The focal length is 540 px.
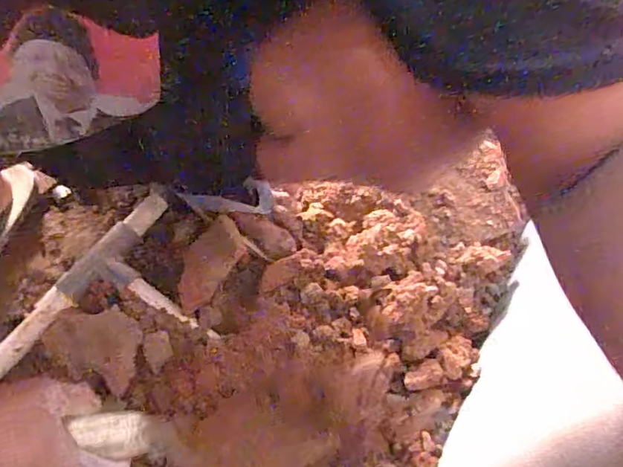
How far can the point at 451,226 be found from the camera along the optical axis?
643 millimetres

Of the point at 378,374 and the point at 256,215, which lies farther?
the point at 256,215

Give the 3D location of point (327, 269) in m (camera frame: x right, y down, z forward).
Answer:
(0.018, 0.041, 0.616)

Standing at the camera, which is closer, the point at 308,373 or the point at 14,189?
the point at 308,373

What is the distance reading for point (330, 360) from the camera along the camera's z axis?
578 millimetres

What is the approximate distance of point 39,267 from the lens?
25.72 inches

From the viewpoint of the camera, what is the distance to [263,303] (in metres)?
0.594

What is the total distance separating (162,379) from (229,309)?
0.099m

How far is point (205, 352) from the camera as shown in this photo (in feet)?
1.878

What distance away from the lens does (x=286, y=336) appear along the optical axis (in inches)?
22.87

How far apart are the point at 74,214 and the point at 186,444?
0.317 m

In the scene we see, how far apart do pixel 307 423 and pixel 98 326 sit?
9.45 inches

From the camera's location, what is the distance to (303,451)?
1.772 ft

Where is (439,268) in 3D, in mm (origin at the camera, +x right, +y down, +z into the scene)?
(146, 40, 617)

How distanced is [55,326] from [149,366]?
0.361 feet

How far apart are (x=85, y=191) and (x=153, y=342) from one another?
0.227 meters

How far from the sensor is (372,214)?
64.9 centimetres

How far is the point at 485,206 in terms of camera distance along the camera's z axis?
0.665 metres

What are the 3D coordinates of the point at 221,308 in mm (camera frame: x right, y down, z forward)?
(-99, 82, 597)

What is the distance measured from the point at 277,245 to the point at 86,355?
9.12 inches

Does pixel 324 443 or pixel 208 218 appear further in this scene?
pixel 208 218
